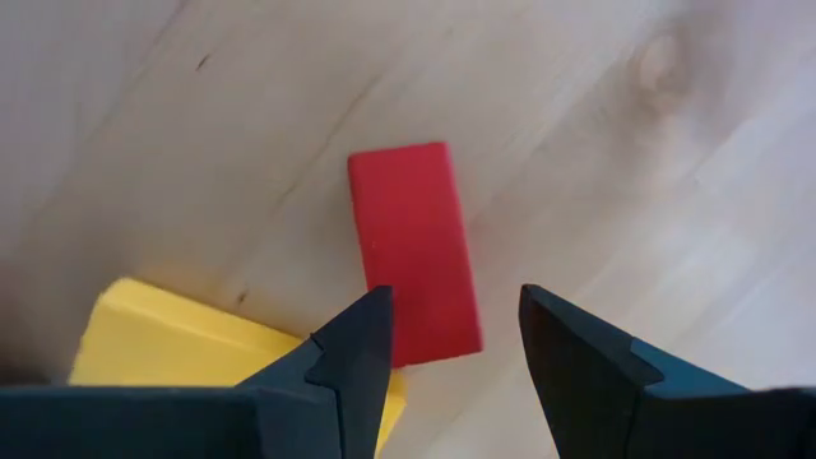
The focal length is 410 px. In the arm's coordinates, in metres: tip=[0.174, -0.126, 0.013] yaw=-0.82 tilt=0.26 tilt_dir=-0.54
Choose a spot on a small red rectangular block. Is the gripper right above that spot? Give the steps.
Small red rectangular block: at (415, 250)
Going straight down, the gripper lands at: (433, 283)
Gap right in the image: about -0.005 m
Gap up in the image: about 0.010 m
Image right, in the arm's axes = (cos(yaw), sin(yaw)) = (cos(-0.82), sin(-0.82)) = (0.682, -0.731)
Image up, in the arm's axes = (-sin(yaw), cos(yaw)) = (0.731, 0.682)
Move = gap right * image right + gap up * image up = -0.005 * (0.682, -0.731) + 0.010 * (0.731, 0.682) = (0.004, 0.010) m
Goal = tip + move = (0.174, -0.126) + (0.004, 0.010) = (0.178, -0.116) m
Length of the move = sqrt(0.004^2 + 0.010^2) = 0.011 m
Lined up (within 0.02 m)? 0.011 < 0.02, so yes
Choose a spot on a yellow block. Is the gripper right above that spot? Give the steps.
Yellow block: at (167, 344)
Going straight down, the gripper lands at: (433, 283)
Gap right in the image: about -0.079 m
Gap up in the image: about -0.018 m
Image right, in the arm's axes = (cos(yaw), sin(yaw)) = (cos(-0.82), sin(-0.82)) = (0.682, -0.731)
Image up, in the arm's axes = (-sin(yaw), cos(yaw)) = (0.731, 0.682)
Move = gap right * image right + gap up * image up = -0.079 * (0.682, -0.731) + (-0.018) * (0.731, 0.682) = (-0.067, 0.045) m
Goal = tip + move = (0.174, -0.126) + (-0.067, 0.045) = (0.107, -0.081) m
Length of the move = sqrt((-0.067)^2 + 0.045^2) = 0.081 m
Lined up (within 0.02 m)? 0.081 >= 0.02, so no
